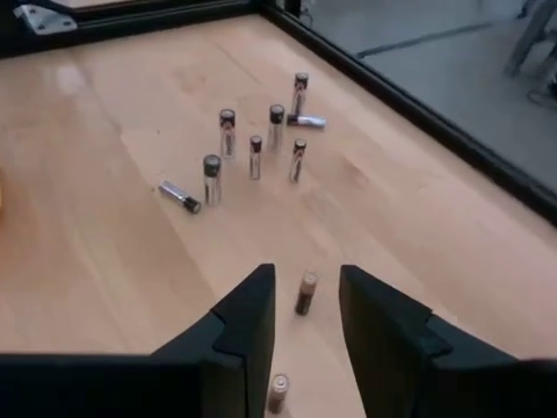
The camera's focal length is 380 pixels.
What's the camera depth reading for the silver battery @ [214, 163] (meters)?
around 0.296 m
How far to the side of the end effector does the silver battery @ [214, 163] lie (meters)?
left by 0.058 m
